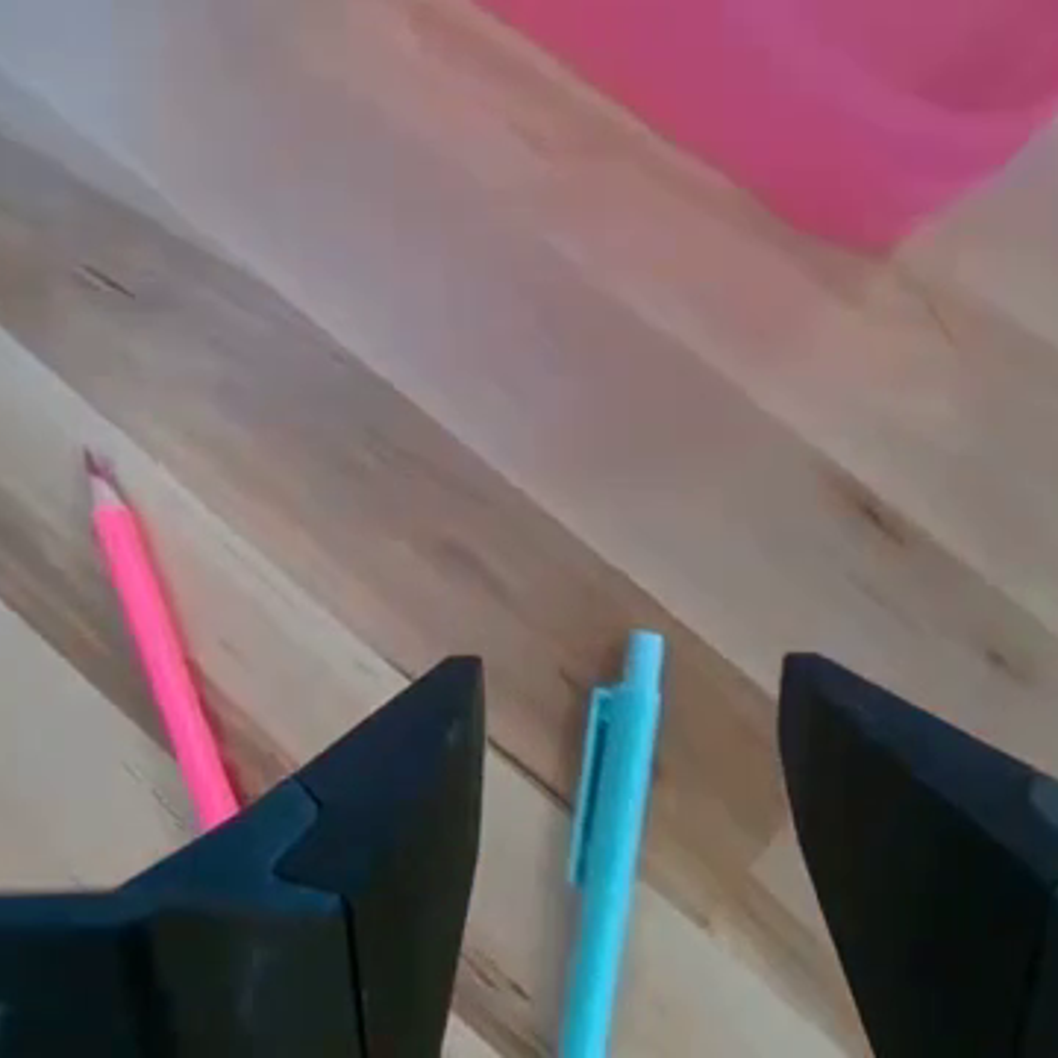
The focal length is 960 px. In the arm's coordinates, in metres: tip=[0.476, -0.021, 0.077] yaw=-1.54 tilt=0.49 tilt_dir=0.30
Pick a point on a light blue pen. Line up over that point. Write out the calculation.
Light blue pen: pixel (624, 709)
Where the gripper would land: (662, 669)
Offset right in the image ~ -0.007 m
Offset up in the image ~ -0.008 m
Image right, in the arm's axes = (cos(yaw), sin(yaw)) = (cos(-1.54), sin(-1.54)) = (0.031, -1.000)
Image up, in the arm's axes = (-sin(yaw), cos(yaw)) = (1.000, 0.031)
Move = offset right * image right + offset up * image up = -0.007 * (0.031, -1.000) + (-0.008) * (1.000, 0.031) = (-0.008, 0.007) m
Target = tip + move = (0.476, -0.021) + (-0.008, 0.007) = (0.468, -0.014) m
Length of the move = sqrt((-0.008)**2 + 0.007**2) = 0.011 m
Lined up already (within 0.02 m)? 0.011 < 0.02, so yes
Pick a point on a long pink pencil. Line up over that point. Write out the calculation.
Long pink pencil: pixel (119, 530)
Where the gripper would land: (662, 669)
Offset right in the image ~ -0.110 m
Offset up in the image ~ 0.027 m
Image right, in the arm's axes = (cos(yaw), sin(yaw)) = (cos(-1.54), sin(-1.54)) = (0.031, -1.000)
Image up, in the arm's axes = (-sin(yaw), cos(yaw)) = (1.000, 0.031)
Move = offset right * image right + offset up * image up = -0.110 * (0.031, -1.000) + 0.027 * (1.000, 0.031) = (0.024, 0.111) m
Target = tip + move = (0.476, -0.021) + (0.024, 0.111) = (0.500, 0.090) m
Length of the move = sqrt(0.024**2 + 0.111**2) = 0.114 m
Lined up already (within 0.02 m)? 0.114 >= 0.02, so no
